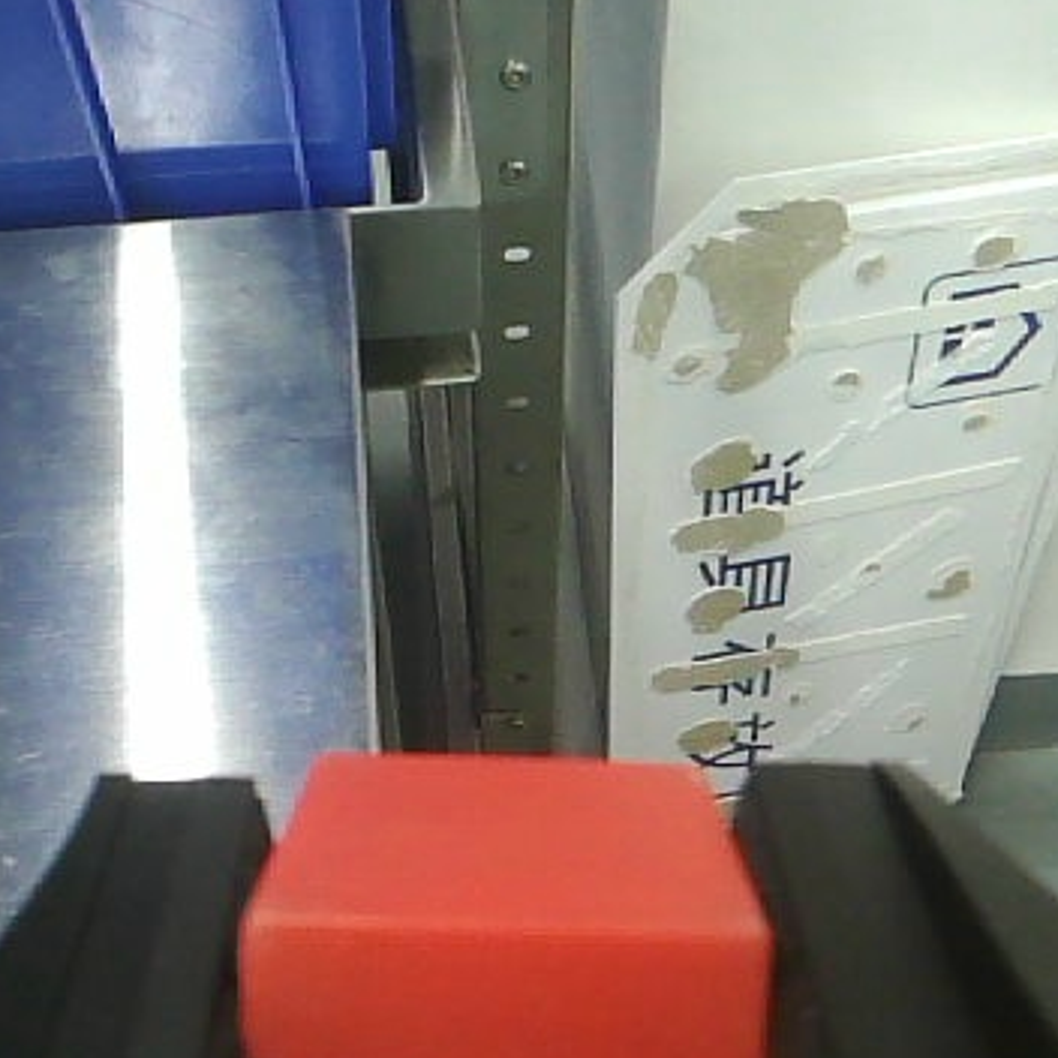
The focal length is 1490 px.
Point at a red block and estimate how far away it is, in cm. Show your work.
Location: (509, 954)
Edges: (241, 997), (767, 997)
Size in pixels = 767 − 241 = 526 px
True size ≈ 3.2 cm
Depth = focal length × true size / size in pixels = 1490 × 3.2 / 526 = 9.1 cm
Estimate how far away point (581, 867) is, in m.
0.10
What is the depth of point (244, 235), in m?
0.50
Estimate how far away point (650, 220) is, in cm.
79.6
